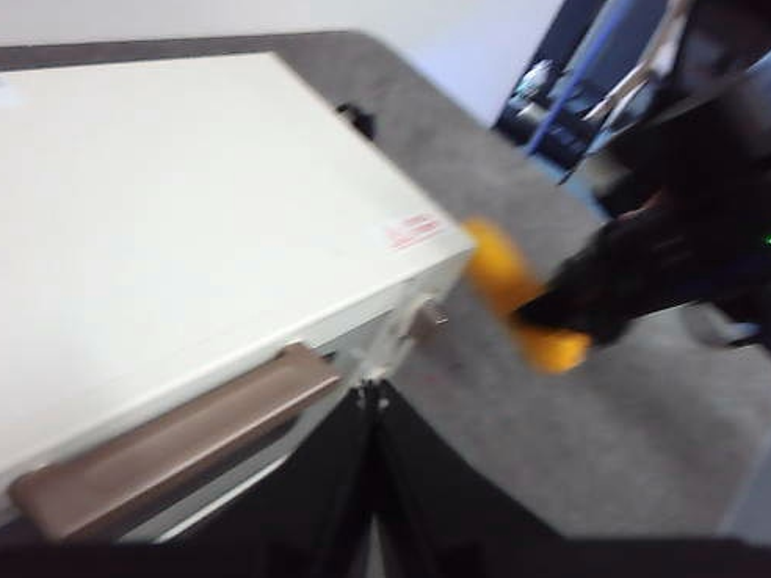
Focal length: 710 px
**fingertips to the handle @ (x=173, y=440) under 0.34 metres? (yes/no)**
yes

